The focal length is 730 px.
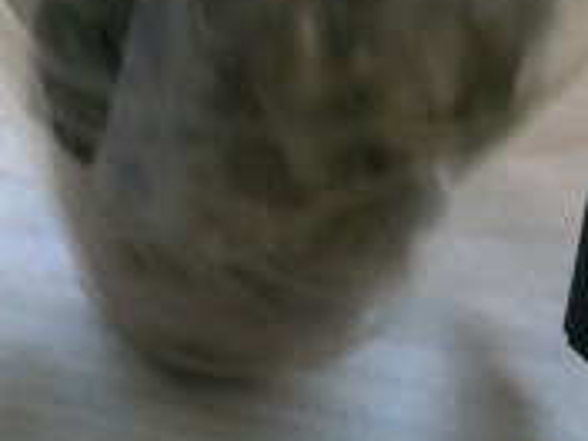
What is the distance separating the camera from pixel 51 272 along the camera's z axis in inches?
4.57

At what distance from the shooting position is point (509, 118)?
0.446ft

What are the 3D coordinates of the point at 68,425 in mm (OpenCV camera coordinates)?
(-33, 30, 106)

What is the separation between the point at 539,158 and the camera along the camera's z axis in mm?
136

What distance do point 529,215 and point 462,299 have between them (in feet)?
0.067

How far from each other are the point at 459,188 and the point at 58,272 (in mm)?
70

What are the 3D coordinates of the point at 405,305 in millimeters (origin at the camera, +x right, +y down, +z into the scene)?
(17, 13, 121)

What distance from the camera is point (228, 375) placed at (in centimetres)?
11.3

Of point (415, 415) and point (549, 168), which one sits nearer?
point (415, 415)

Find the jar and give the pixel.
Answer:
(278, 48)

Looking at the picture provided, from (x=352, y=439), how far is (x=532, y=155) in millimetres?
61

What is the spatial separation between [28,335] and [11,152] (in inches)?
1.36

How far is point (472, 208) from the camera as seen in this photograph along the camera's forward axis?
13.0 centimetres

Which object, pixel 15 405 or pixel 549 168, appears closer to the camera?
pixel 15 405

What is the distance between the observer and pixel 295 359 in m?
0.115

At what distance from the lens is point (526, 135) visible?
13.7 cm

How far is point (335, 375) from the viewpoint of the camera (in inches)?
4.51
